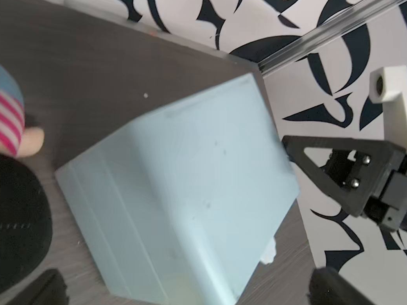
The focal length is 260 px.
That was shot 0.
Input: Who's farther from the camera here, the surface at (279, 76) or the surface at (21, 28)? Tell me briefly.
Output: I think the surface at (279, 76).
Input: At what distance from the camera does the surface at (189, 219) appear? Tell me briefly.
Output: I'd estimate 16.8 cm.
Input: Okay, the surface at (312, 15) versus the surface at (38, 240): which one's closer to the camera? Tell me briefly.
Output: The surface at (38, 240) is the nearer one.
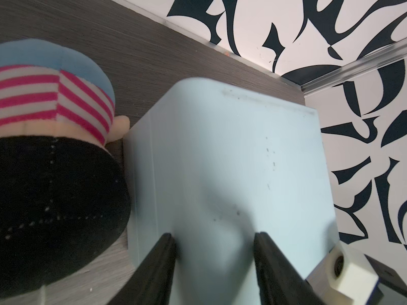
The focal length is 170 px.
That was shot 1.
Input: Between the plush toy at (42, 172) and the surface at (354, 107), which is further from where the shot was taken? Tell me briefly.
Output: The surface at (354, 107) is deeper.
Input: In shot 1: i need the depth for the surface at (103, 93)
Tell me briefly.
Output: Estimated at 15.5 cm.
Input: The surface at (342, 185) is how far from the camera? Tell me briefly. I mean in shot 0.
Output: Approximately 24.4 cm.
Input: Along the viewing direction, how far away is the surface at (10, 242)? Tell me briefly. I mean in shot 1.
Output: About 8.9 cm from the camera.
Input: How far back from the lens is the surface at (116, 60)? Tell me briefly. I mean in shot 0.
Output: 36.6 cm, roughly.
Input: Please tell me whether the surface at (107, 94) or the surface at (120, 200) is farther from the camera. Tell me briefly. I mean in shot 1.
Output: the surface at (107, 94)
